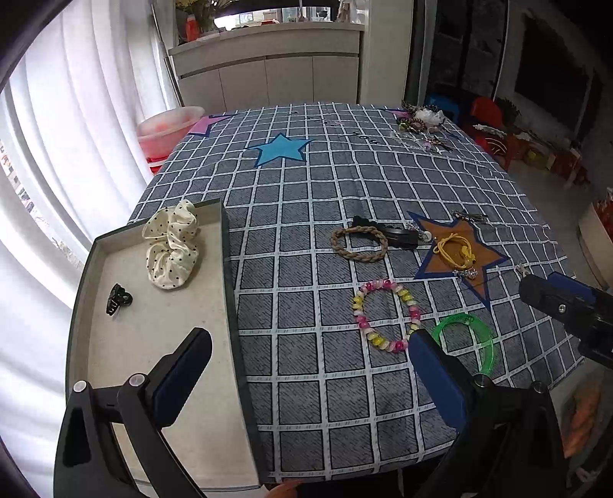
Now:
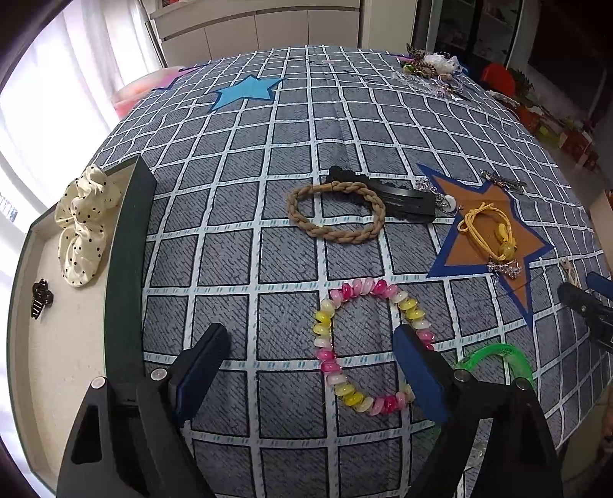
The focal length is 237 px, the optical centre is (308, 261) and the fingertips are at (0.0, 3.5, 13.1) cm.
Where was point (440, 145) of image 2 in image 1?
[424, 195]
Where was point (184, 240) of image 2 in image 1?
[264, 260]
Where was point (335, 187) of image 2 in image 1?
[358, 230]
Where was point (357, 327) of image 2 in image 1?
[376, 305]
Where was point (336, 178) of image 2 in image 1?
[358, 224]
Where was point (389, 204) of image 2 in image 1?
[390, 239]
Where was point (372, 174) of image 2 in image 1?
[379, 220]
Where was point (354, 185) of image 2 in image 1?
[369, 228]
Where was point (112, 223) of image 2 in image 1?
[201, 244]
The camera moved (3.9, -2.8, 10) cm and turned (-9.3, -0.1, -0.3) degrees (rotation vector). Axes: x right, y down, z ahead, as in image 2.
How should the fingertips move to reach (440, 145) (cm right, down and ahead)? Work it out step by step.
In image 1: (424, 195)
Lens distortion: too large to triangulate
Estimated depth ≈ 19.4 cm
Right of the camera ≈ 13.5 cm
Down from the camera ≈ -12.0 cm
Offset = (right, down, depth) − fingertips = (13.5, -12.0, 19.4) − (0.0, 3.5, 13.1) = (13.5, -15.5, 6.3) cm
Between the fingers? no
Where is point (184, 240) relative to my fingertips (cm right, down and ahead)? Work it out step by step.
In image 1: (264, 260)
Lens distortion: too large to triangulate
Estimated depth ≈ 14.7 cm
Right of the camera ≈ -8.6 cm
Down from the camera ≈ -1.5 cm
Offset = (right, down, depth) − fingertips = (-8.6, -1.5, 14.7) − (0.0, 3.5, 13.1) = (-8.6, -5.0, 1.6) cm
Between the fingers? no
